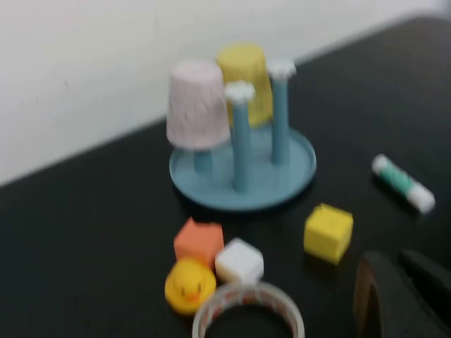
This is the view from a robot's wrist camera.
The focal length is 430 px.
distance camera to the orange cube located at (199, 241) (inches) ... 16.5
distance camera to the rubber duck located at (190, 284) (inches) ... 15.1
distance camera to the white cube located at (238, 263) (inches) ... 15.8
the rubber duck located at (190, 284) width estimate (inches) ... 1.8
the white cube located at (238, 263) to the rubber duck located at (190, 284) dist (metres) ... 0.049
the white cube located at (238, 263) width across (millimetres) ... 45
